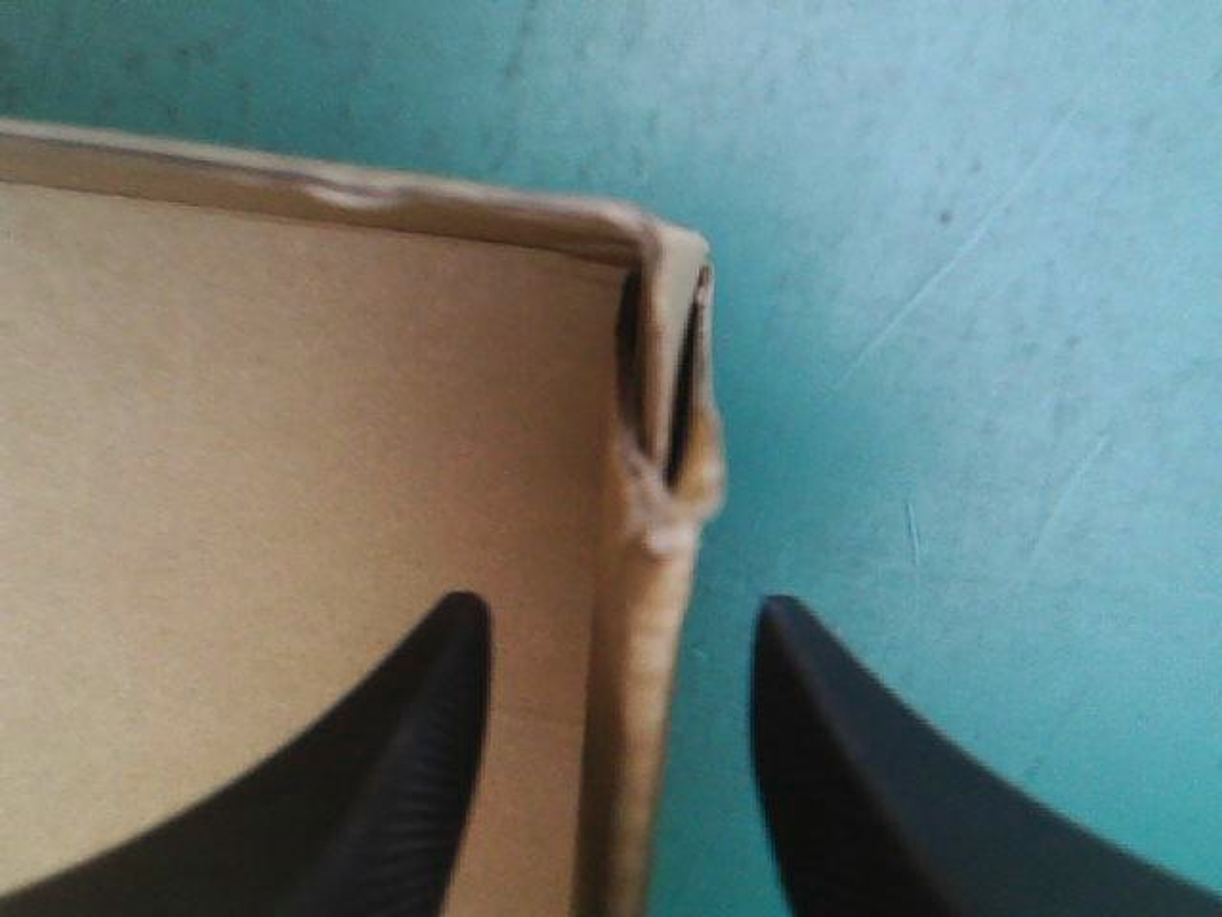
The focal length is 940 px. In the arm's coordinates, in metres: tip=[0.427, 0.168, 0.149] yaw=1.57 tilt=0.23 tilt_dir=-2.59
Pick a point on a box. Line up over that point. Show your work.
Box: pixel (316, 396)
Where the gripper would land: (653, 530)
Error right in the picture ≈ -0.066 m
Error up in the picture ≈ 0.023 m
Picture right, in the arm's axes = (cos(yaw), sin(yaw)) = (cos(1.57), sin(1.57)) = (0.001, 1.000)
Picture up, in the arm's axes = (-sin(yaw), cos(yaw)) = (-1.000, 0.001)
Move = error right · picture right + error up · picture up = -0.066 · (0.001, 1.000) + 0.023 · (-1.000, 0.001) = (-0.023, -0.066) m
New position = tip + move = (0.427, 0.168) + (-0.023, -0.066) = (0.404, 0.102) m
Distance to move = √((-0.023)² + (-0.066)²) = 0.070 m
Lined up before the move (within 0.02 m)? 0.070 ≥ 0.02, so no
